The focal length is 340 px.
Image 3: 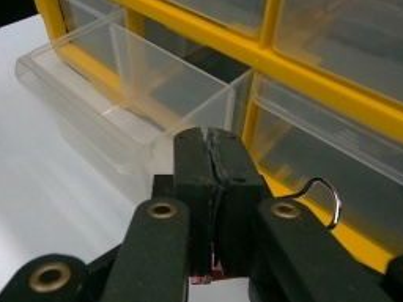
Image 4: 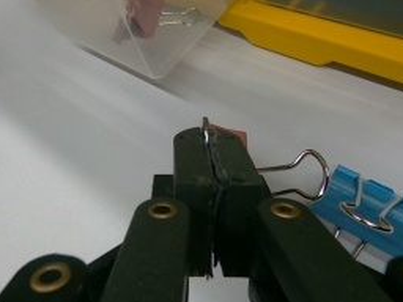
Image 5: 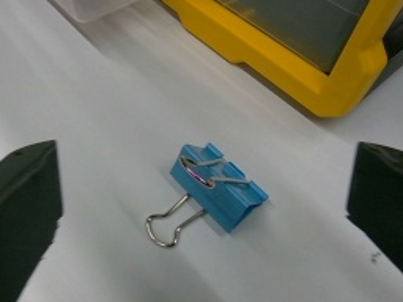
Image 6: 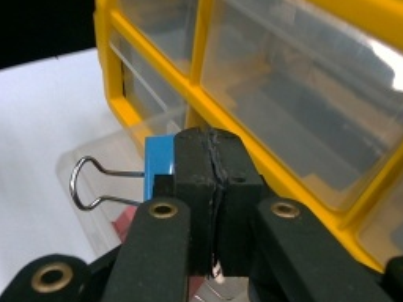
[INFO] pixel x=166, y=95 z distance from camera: 25.0 cm.
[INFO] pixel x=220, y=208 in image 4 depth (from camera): 8.2 cm.
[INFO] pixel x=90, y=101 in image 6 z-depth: 38.2 cm.
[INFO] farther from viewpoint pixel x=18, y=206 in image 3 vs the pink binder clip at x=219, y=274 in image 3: Pixel x=18, y=206 in image 3.
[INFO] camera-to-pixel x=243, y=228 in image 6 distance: 8.1 cm.
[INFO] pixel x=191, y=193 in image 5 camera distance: 16.8 cm.
